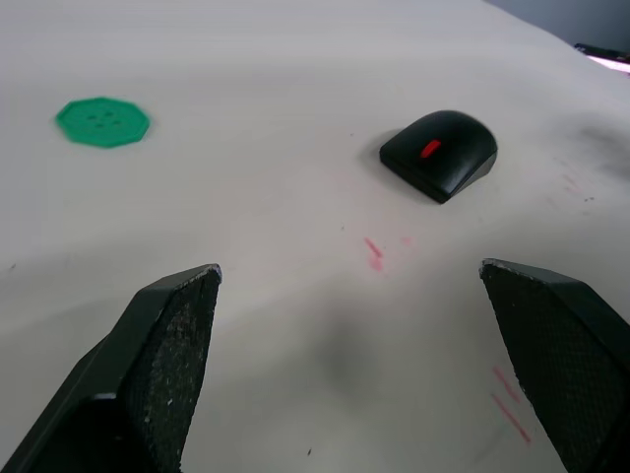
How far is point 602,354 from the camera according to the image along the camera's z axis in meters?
0.061

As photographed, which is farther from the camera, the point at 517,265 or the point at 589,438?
the point at 517,265

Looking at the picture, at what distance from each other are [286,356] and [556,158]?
34.1 cm

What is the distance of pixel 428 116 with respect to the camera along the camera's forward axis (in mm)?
297

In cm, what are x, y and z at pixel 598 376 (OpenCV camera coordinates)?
(4.5, 2.3, 6.2)

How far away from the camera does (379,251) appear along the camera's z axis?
22.1 cm

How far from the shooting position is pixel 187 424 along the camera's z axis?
0.077 metres

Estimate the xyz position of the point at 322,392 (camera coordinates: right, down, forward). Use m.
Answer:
(0.001, 0.061, 0.151)

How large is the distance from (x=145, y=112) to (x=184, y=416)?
0.784 feet

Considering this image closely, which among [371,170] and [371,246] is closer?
[371,246]

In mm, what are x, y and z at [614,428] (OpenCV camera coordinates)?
(47, 31, 61)

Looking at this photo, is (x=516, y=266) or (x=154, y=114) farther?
(x=154, y=114)

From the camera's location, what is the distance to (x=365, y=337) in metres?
0.177

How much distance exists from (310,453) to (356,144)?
224 mm

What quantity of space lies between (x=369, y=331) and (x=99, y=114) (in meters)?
0.211

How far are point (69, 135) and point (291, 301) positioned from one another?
167 millimetres

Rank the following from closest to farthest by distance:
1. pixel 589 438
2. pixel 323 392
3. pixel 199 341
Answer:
pixel 589 438, pixel 199 341, pixel 323 392

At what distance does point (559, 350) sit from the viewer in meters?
0.072

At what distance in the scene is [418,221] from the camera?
0.251m

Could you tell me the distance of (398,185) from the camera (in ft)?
0.897

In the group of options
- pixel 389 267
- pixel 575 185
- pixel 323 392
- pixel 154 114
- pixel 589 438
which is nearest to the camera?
pixel 589 438

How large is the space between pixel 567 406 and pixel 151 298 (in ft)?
0.256

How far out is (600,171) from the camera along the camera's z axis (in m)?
0.371
